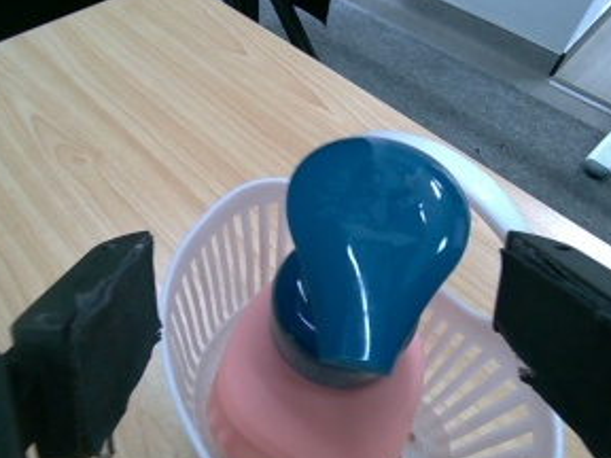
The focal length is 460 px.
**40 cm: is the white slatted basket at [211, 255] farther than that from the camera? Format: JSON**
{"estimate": false}

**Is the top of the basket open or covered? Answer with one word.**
Open

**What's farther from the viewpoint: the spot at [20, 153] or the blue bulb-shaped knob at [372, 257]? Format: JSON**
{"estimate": "spot at [20, 153]"}

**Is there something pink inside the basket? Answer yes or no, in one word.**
Yes

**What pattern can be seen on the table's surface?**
The table has a light wood grain pattern.

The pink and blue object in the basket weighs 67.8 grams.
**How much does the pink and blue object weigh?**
67.8 grams

